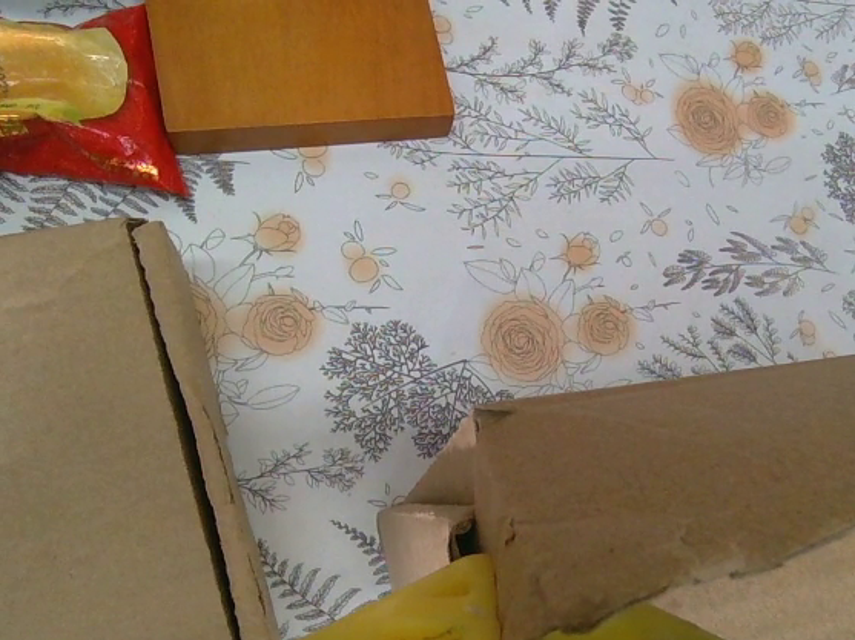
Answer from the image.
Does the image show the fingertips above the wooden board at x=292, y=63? no
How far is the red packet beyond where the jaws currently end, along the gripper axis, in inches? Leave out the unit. 6.7
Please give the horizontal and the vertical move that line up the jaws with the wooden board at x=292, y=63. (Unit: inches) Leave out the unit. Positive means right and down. [-3.5, -3.1]
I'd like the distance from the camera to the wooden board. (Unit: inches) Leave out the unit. 10.0
